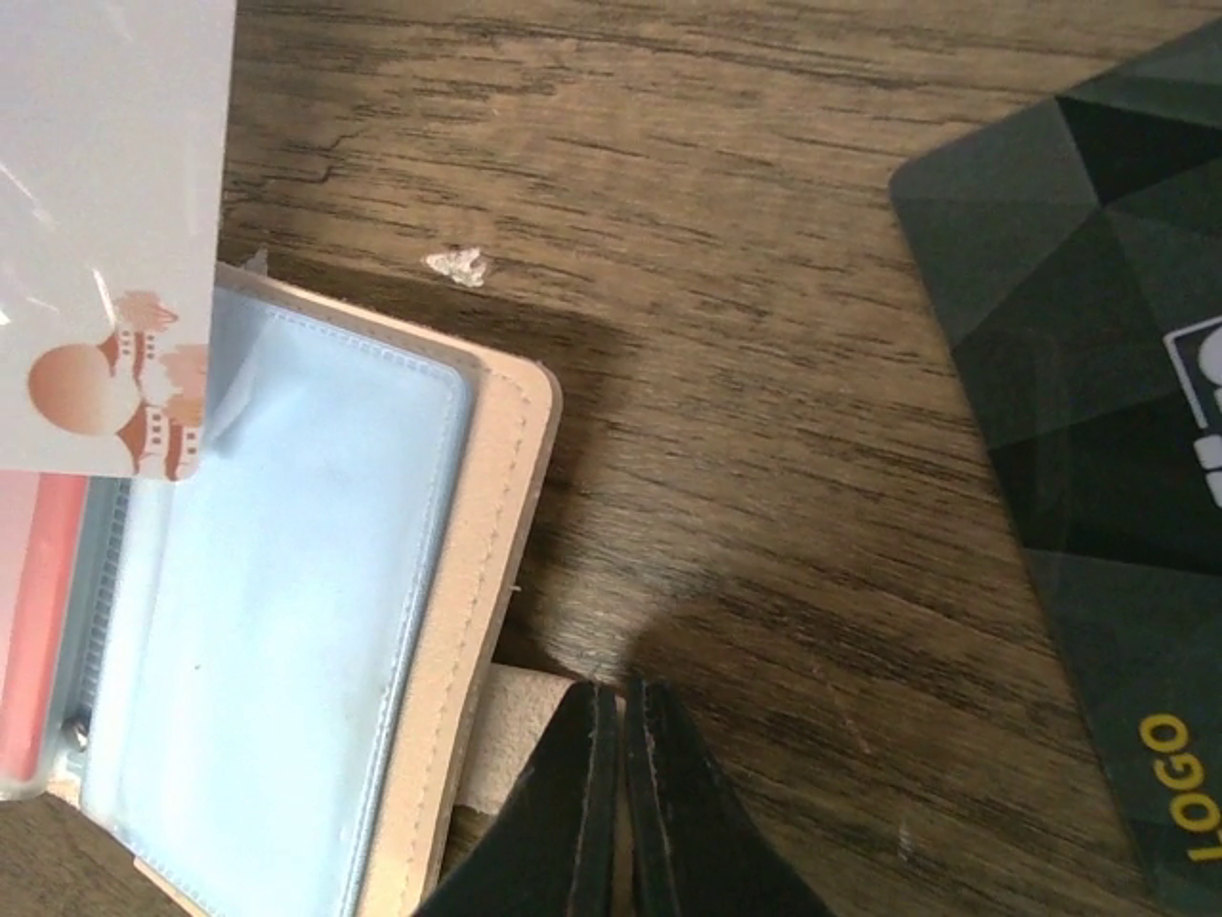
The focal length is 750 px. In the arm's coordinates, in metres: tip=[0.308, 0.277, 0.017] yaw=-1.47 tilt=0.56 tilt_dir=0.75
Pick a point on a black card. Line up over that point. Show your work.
Black card: pixel (1062, 228)
Going straight down, the gripper lands at: (620, 726)
Error right in the picture ≈ 0.050 m
Error up in the picture ≈ 0.059 m
Picture right, in the arm's axes = (cos(yaw), sin(yaw)) = (cos(-1.47), sin(-1.47)) = (0.101, -0.995)
Picture up, in the arm's axes = (-sin(yaw), cos(yaw)) = (0.995, 0.101)
Move = error right × picture right + error up × picture up = 0.050 × (0.101, -0.995) + 0.059 × (0.995, 0.101) = (0.064, -0.044) m
New position = tip + move = (0.308, 0.277) + (0.064, -0.044) = (0.372, 0.233) m
Length of the move = √(0.064² + (-0.044)²) = 0.078 m
Already lined up (within 0.02 m)? 0.078 ≥ 0.02, so no
